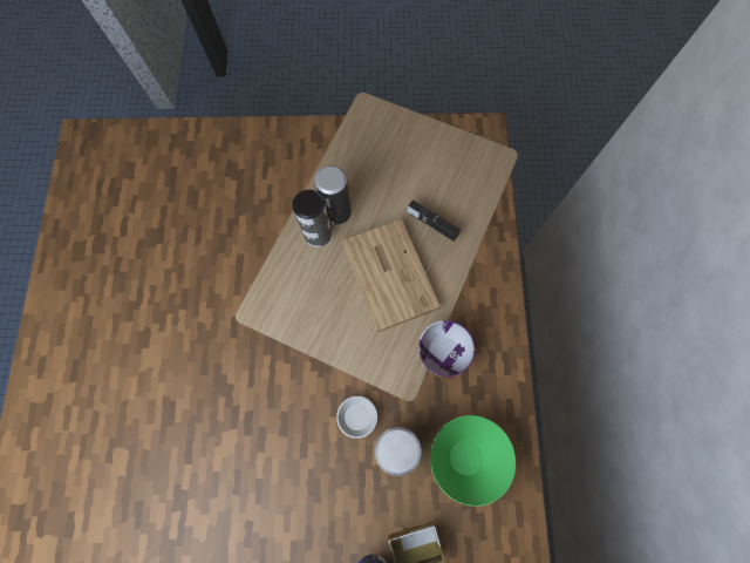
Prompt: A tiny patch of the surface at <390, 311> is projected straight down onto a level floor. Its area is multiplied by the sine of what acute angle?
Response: Approx. 90 deg

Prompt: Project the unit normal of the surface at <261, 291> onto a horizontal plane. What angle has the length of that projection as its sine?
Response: Approx. 0 deg

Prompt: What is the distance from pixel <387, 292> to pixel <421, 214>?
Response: Approx. 161 mm

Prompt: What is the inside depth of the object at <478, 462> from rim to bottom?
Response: Approx. 59 mm

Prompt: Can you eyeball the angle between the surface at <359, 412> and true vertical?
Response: Approx. 89 deg

